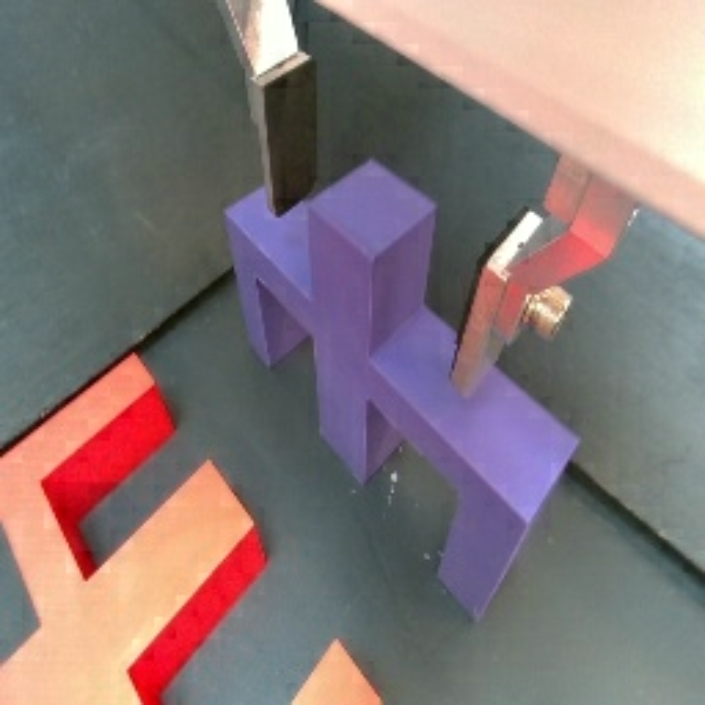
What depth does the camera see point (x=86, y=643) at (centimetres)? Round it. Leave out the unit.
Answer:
14
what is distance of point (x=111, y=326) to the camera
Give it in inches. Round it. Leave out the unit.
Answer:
9
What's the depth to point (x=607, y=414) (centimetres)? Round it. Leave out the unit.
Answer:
19
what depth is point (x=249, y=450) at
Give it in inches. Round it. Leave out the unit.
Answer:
8
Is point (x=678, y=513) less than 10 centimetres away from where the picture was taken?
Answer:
No.
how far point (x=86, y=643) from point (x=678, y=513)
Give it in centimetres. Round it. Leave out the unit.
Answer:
22
